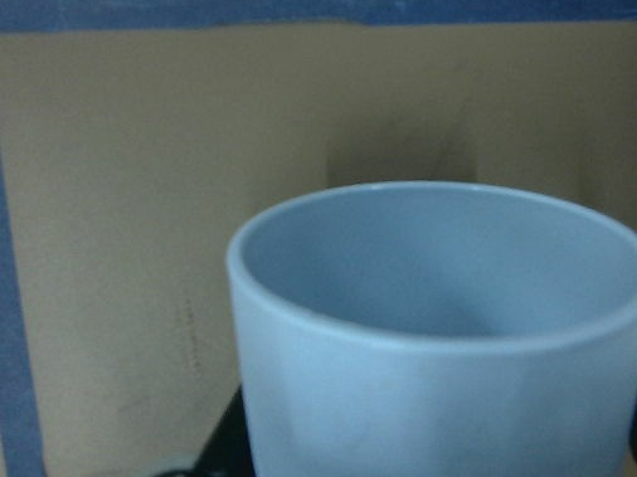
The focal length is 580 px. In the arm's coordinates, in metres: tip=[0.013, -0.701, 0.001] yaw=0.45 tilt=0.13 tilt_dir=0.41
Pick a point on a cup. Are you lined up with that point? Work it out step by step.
Cup: at (434, 329)
Going straight down, the gripper lands at: (446, 381)
Gap right in the picture ≈ -0.005 m
Gap up in the picture ≈ 0.021 m
Picture right, in the arm's axes = (cos(yaw), sin(yaw)) = (cos(0.45), sin(0.45)) = (0.900, 0.435)
Picture up, in the arm's axes = (-sin(yaw), cos(yaw)) = (-0.435, 0.900)
Move = gap right × picture right + gap up × picture up = -0.005 × (0.900, 0.435) + 0.021 × (-0.435, 0.900) = (-0.014, 0.017) m
New position = tip + move = (0.013, -0.701) + (-0.014, 0.017) = (-0.001, -0.684) m
Distance to move = √((-0.014)² + 0.017²) = 0.022 m
Lined up (within 0.02 m)? 0.022 ≥ 0.02, so no
